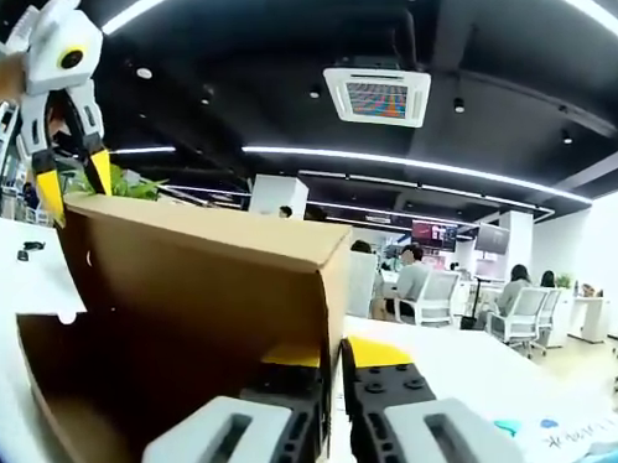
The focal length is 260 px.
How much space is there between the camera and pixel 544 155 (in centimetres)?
249.5

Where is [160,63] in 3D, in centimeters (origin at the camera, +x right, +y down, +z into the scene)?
(-176.8, -190.1, 218.7)

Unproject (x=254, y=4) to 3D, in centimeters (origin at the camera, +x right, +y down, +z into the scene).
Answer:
(-48.6, -183.2, 148.1)

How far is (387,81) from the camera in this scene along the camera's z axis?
1.935 m

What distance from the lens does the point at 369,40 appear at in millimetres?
1743

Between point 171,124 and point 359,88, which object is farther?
point 171,124

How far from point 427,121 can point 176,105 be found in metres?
3.444

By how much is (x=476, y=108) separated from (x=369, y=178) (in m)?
2.668

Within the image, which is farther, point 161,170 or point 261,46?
point 161,170

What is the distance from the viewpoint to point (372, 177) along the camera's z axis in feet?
15.642

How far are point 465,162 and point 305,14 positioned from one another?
3178mm

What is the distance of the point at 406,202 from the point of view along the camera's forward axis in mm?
5307

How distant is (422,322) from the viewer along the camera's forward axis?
221.1 cm

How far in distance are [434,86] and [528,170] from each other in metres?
2.468

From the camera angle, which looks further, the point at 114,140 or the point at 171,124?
the point at 114,140

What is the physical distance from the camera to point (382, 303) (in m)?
2.715

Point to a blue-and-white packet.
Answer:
(565, 446)

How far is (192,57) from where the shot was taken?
2.141 m
